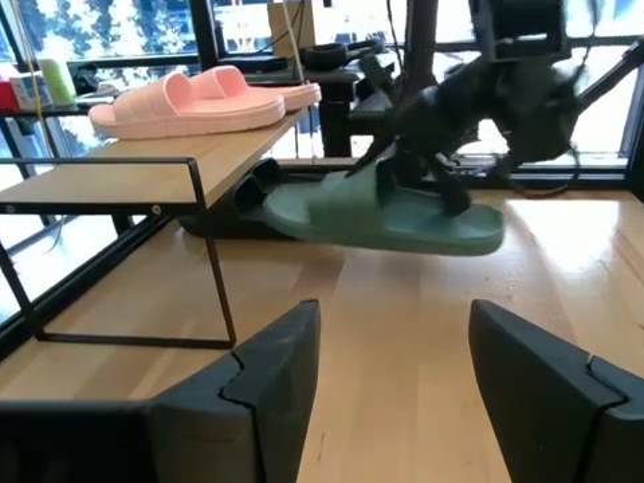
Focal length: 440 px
**Project the fingertip-to-green slide vector onto the approach axis: how long is it? Give it in metres. Leave out the unit.**
0.322

**lateral offset of the green slide from the gripper fingers? Give it in metres. Leave out the unit. Count left as positive.**
0.011

